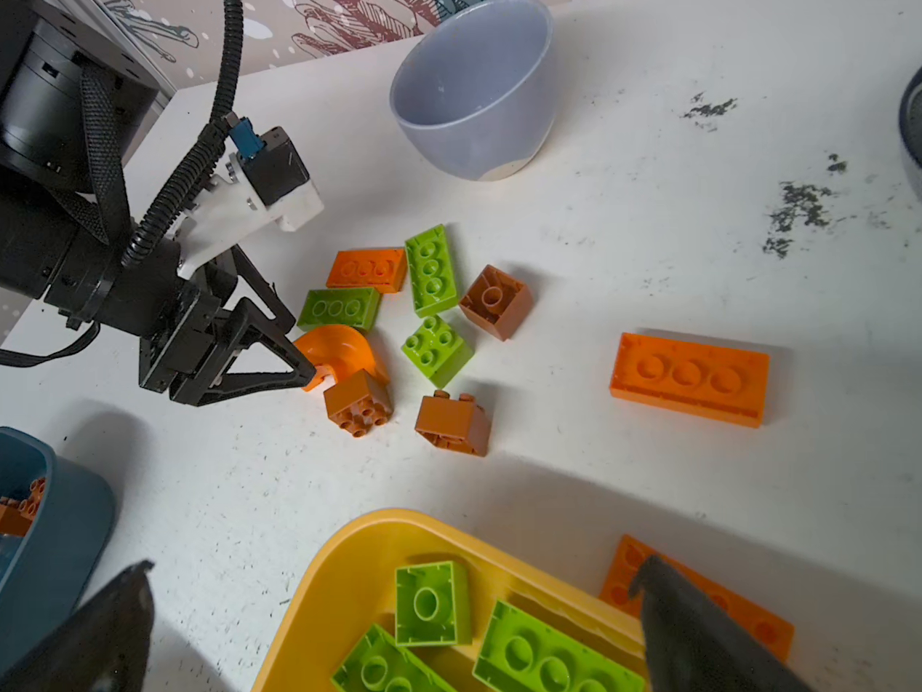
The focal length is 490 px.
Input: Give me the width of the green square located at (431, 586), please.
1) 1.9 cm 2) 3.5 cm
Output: 2
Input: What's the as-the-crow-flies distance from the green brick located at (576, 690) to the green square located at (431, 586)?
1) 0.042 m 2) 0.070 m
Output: 2
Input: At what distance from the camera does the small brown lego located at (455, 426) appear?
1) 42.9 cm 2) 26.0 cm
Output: 2
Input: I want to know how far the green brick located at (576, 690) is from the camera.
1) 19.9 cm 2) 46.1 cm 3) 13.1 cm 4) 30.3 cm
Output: 1
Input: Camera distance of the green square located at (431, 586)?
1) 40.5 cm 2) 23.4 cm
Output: 2
